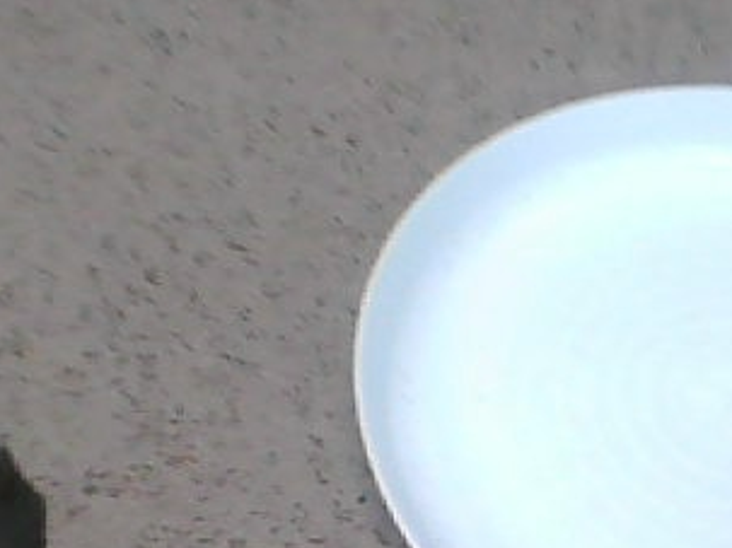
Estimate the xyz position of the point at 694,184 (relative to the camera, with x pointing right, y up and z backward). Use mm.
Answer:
(91, 25, -325)

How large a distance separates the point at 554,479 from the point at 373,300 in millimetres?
59

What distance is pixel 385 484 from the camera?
0.816 ft

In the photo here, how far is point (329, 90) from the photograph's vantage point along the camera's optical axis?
36.0cm

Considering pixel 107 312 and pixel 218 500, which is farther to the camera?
pixel 107 312

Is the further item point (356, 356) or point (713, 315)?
point (713, 315)

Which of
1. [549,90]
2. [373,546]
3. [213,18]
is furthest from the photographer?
[213,18]

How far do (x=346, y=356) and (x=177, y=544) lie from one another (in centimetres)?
6.3

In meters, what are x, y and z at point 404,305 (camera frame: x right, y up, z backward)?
(0.009, -0.008, -0.289)

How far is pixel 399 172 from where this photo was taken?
33.7 centimetres

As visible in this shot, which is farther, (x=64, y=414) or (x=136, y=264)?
(x=136, y=264)

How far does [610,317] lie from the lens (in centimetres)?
30.0

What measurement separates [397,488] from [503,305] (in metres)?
0.070

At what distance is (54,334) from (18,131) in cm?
7.9

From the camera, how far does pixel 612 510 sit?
266 mm

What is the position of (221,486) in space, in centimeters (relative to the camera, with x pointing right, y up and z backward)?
(-3.3, -4.9, -27.4)

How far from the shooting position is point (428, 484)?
0.862 feet

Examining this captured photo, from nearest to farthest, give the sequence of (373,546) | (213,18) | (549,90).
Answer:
(373,546), (549,90), (213,18)

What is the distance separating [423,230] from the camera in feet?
0.982

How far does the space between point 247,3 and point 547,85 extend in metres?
0.103

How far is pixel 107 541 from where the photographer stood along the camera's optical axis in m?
0.265

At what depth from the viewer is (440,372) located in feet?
0.944
